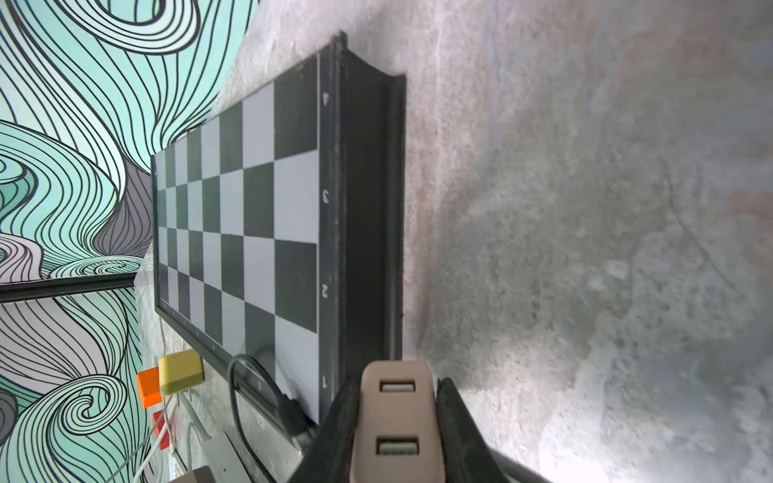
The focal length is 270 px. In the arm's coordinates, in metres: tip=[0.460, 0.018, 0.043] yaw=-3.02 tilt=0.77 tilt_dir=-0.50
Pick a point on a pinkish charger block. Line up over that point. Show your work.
Pinkish charger block: at (397, 422)
Spot straight below the gripper: (395, 393)
Error right in the picture ≈ 0.010 m
Error up in the picture ≈ 0.002 m
Picture right, in the arm's axes = (cos(yaw), sin(yaw)) = (cos(-3.02), sin(-3.02)) = (-0.993, -0.121)
Picture up, in the arm's axes = (-sin(yaw), cos(yaw)) = (0.121, -0.993)
Move = error right · picture right + error up · picture up = 0.010 · (-0.993, -0.121) + 0.002 · (0.121, -0.993) = (-0.010, -0.003) m
New position = tip + move = (0.460, 0.018) + (-0.010, -0.003) = (0.450, 0.015) m
Distance to move = √((-0.010)² + (-0.003)²) = 0.010 m
Lined up to begin with (within 0.02 m)? 0.010 < 0.02, so yes
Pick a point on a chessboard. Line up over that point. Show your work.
Chessboard: at (250, 200)
Spot straight below the gripper: (395, 393)
Error right in the picture ≈ -0.115 m
Error up in the picture ≈ 0.068 m
Picture right, in the arm's axes = (cos(yaw), sin(yaw)) = (cos(-3.02), sin(-3.02)) = (-0.993, -0.121)
Picture up, in the arm's axes = (-sin(yaw), cos(yaw)) = (0.121, -0.993)
Move = error right · picture right + error up · picture up = -0.115 · (-0.993, -0.121) + 0.068 · (0.121, -0.993) = (0.122, -0.054) m
New position = tip + move = (0.460, 0.018) + (0.122, -0.054) = (0.582, -0.036) m
Distance to move = √(0.122² + (-0.054)²) = 0.133 m
Lined up to begin with (within 0.02 m)? 0.133 ≥ 0.02, so no
